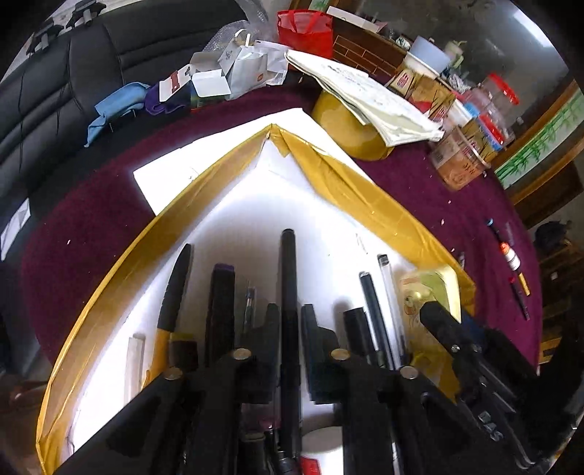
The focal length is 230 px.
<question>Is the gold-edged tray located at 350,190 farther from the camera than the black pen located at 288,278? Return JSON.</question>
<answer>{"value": true}</answer>
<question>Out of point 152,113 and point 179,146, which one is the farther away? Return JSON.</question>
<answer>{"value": "point 152,113"}</answer>
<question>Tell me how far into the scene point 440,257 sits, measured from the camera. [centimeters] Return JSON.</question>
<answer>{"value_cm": 16}</answer>
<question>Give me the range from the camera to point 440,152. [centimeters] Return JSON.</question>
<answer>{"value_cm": 27}</answer>
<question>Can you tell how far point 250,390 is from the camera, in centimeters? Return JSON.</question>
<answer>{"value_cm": 7}</answer>
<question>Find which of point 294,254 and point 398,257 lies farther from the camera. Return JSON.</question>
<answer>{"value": "point 398,257"}</answer>
